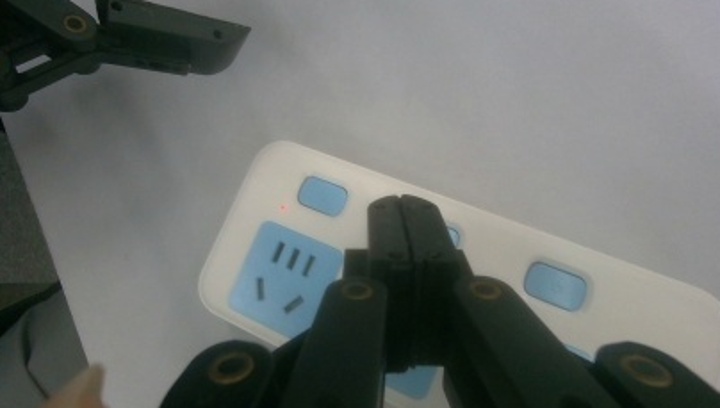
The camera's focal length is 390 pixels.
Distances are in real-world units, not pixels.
What's the distance between the spot at pixel (594, 20) and the spot at pixel (243, 191)?
About 0.17m.
between the small red light at (282, 207) and the spot at pixel (36, 369) which is further from camera
The spot at pixel (36, 369).
Say the depth of the spot at pixel (163, 207).
About 0.19m.
